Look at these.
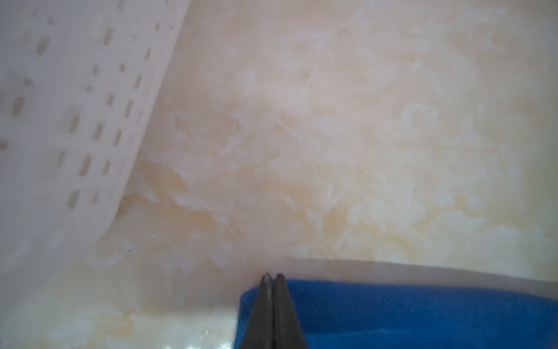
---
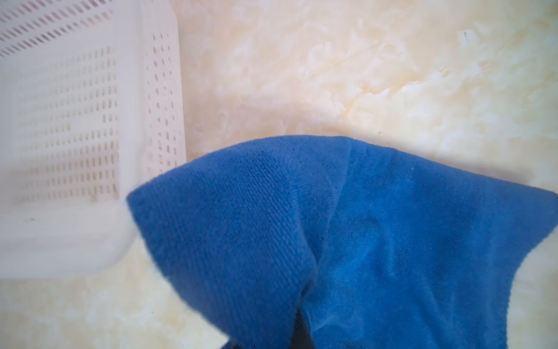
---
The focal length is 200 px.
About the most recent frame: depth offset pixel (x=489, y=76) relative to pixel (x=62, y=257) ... 0.046 m
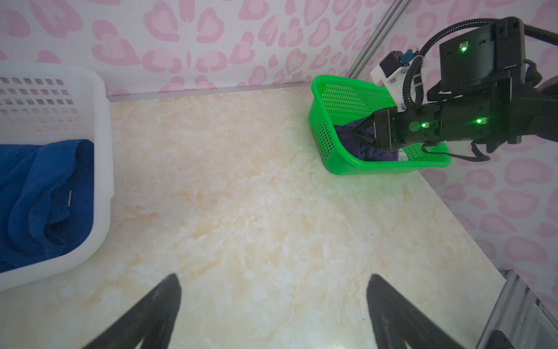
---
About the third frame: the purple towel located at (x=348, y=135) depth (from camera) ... 0.427 m
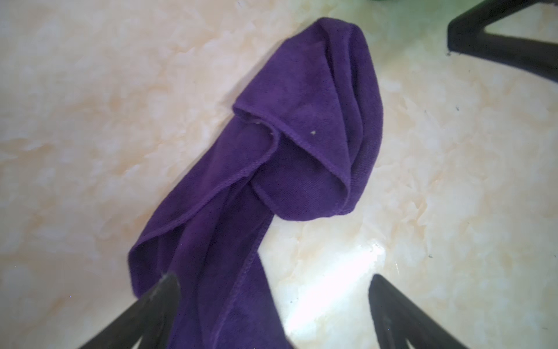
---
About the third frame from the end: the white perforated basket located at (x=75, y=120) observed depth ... 0.242 m
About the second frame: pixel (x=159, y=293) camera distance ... 0.218 m
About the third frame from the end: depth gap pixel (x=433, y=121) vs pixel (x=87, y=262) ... 0.056 m
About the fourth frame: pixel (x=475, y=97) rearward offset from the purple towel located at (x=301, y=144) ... 0.070 m
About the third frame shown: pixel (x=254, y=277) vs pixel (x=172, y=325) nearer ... pixel (x=172, y=325)
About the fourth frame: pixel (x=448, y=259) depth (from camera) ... 0.199 m
